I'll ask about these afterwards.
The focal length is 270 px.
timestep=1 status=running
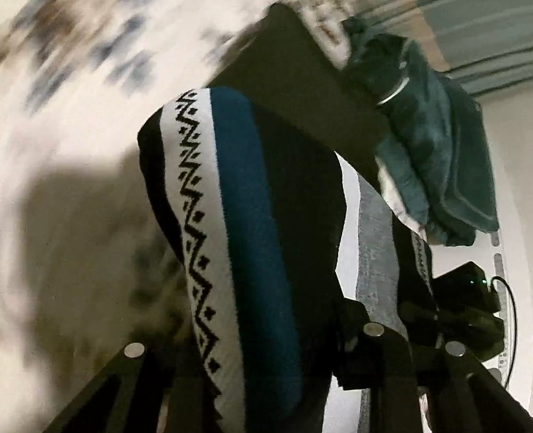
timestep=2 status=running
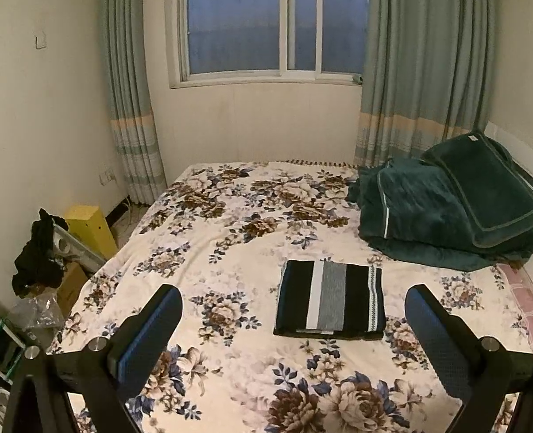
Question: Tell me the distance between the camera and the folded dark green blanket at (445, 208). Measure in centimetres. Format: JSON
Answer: {"value_cm": 88.5}

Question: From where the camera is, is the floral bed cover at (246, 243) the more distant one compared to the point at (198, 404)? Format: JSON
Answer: {"value": true}

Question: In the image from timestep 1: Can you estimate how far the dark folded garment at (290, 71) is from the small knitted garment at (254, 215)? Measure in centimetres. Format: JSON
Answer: {"value_cm": 26.5}

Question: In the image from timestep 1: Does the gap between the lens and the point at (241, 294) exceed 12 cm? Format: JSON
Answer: {"value": false}

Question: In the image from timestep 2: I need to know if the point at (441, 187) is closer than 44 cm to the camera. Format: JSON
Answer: {"value": false}

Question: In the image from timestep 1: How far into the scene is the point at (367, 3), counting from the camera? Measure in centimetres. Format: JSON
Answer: {"value_cm": 92.3}

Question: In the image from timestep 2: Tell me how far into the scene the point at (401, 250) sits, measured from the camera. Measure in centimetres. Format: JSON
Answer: {"value_cm": 92.2}

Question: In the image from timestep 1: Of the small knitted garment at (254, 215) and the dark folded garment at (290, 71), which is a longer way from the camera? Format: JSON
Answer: {"value": "dark folded garment"}

